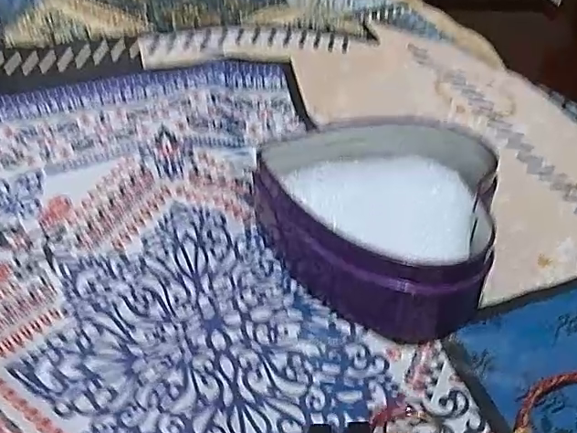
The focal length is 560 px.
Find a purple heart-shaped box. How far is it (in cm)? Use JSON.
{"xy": [408, 301], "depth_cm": 18.5}
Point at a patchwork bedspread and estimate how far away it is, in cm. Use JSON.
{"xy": [17, 351], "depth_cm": 16.6}
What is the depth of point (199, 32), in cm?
29.3
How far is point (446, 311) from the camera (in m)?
0.189
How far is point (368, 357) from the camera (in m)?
0.195
